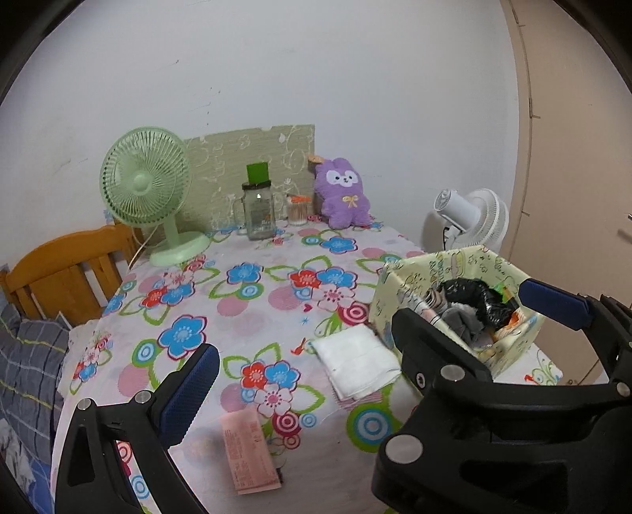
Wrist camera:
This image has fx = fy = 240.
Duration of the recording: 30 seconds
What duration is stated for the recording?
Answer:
30 seconds
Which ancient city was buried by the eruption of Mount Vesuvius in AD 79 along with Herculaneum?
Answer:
Pompeii
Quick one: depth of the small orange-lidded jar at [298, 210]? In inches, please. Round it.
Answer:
about 25 in
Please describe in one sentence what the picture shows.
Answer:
A table with a floral cover holds a green fan, a glass jar, a purple plush toy, a folded white cloth and a patterned box, with black gripper parts in the foreground.
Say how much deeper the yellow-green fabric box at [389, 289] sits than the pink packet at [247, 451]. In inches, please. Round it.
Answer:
about 3 in
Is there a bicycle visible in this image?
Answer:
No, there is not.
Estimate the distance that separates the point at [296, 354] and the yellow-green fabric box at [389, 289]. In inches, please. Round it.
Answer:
about 5 in
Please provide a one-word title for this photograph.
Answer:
Tabletop
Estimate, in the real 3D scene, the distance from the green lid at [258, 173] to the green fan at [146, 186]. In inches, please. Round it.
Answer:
about 10 in
